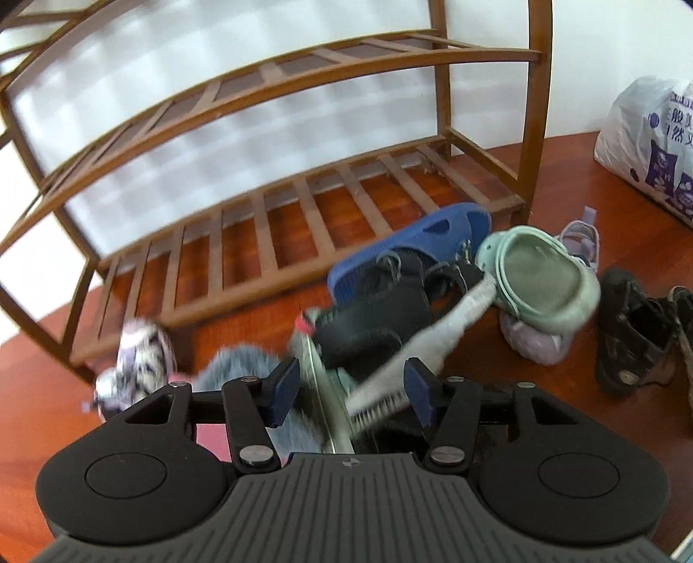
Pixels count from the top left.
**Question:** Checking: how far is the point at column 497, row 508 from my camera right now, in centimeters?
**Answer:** about 4.2 centimeters

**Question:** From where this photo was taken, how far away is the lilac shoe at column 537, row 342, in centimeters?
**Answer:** about 26.2 centimeters

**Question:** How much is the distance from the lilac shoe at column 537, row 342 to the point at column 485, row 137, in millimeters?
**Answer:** about 455 millimeters

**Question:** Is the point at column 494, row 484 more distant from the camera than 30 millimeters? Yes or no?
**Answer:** yes

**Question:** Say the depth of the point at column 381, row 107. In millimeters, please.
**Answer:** about 462 millimeters

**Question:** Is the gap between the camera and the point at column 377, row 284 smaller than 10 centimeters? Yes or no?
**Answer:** no

